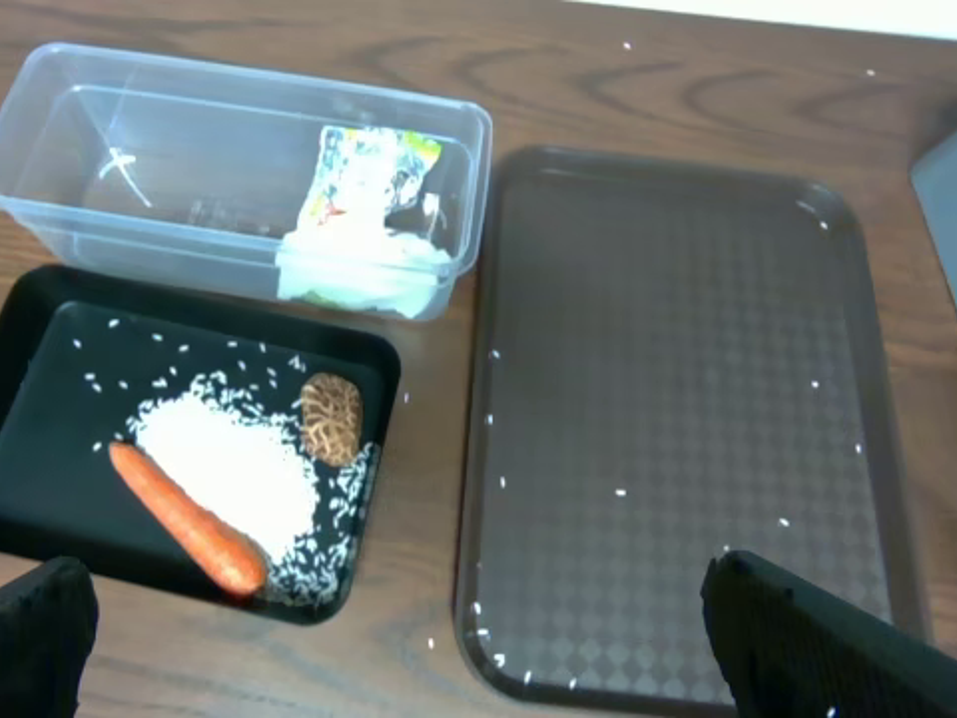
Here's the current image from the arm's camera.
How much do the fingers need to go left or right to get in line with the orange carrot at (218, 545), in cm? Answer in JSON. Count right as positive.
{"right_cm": -11.1}
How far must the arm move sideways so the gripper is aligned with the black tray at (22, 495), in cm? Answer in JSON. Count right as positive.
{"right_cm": -24.8}
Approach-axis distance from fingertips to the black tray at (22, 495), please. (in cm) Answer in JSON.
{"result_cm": 26.7}
